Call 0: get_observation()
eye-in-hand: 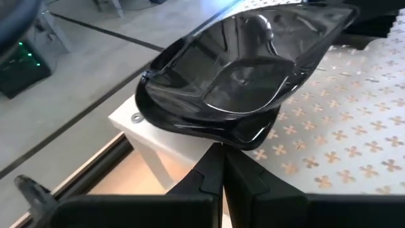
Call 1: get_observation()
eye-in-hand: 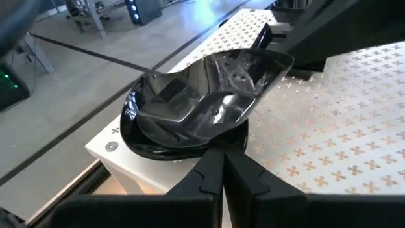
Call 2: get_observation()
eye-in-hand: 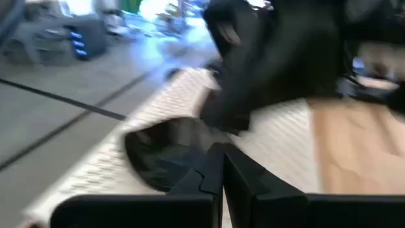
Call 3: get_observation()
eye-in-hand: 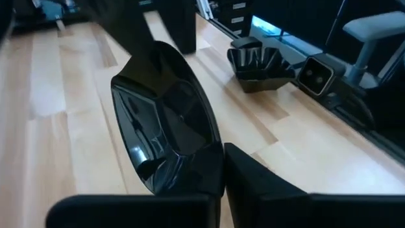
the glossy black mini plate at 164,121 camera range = 12.8 centimeters
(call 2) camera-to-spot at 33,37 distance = 281.8 centimeters
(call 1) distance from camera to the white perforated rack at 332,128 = 14.8 centimeters
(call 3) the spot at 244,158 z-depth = 8.4 centimeters
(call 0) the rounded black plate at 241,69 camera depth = 11.4 centimeters
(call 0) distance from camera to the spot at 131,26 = 267.2 centimeters
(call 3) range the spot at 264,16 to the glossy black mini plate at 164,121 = 261.3 centimeters
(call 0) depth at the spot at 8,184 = 131.2 centimeters
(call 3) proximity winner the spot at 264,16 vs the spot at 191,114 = The spot at 191,114
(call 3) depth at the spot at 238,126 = 26.7 centimeters
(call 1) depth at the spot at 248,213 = 6.4 centimeters
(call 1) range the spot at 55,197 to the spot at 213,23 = 299.1 centimeters
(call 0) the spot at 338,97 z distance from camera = 13.2 centimeters
